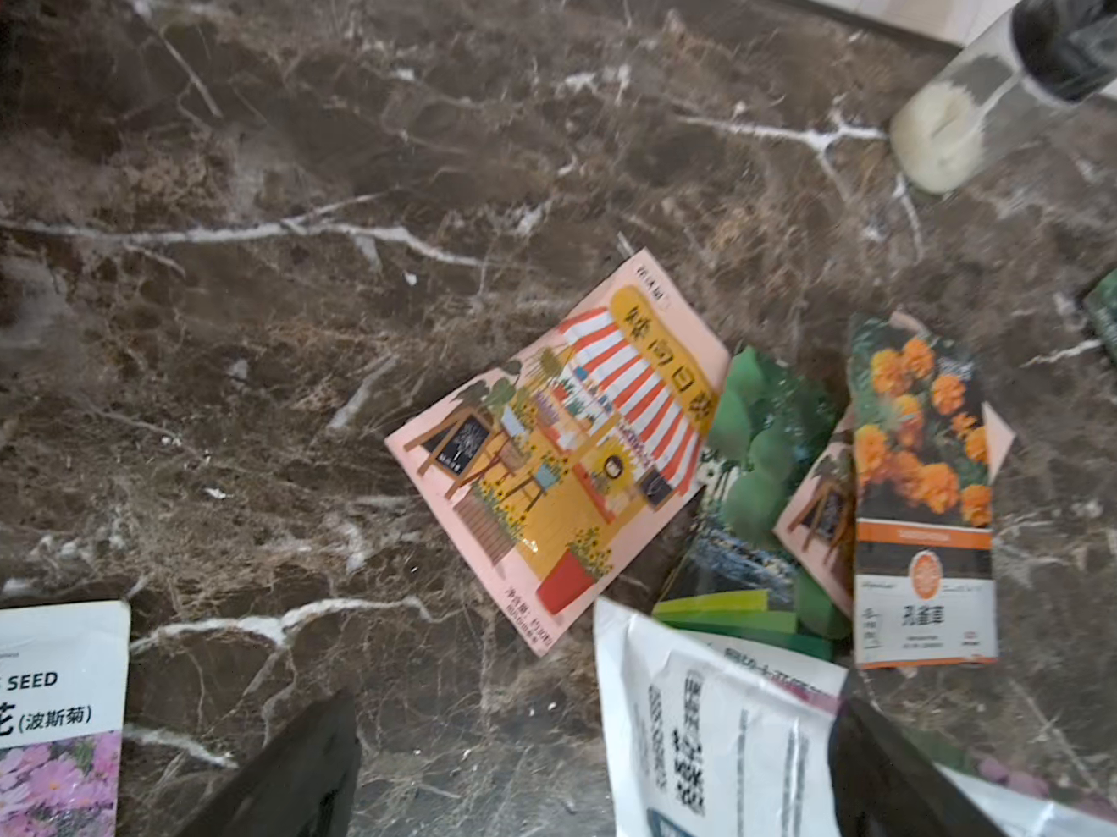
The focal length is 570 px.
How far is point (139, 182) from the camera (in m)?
0.248
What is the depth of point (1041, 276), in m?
0.407
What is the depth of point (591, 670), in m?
0.262
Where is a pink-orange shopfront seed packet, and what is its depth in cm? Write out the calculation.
Location: (550, 462)
Edge pixels: (459, 549), (727, 352)
Span in pixels = √((727 − 459)² + (549 − 352)²) = 333 px
True span ≈ 17.1 cm
Depth = focal length × true span / span in pixels = 570 × 17.1 / 333 = 29.3 cm
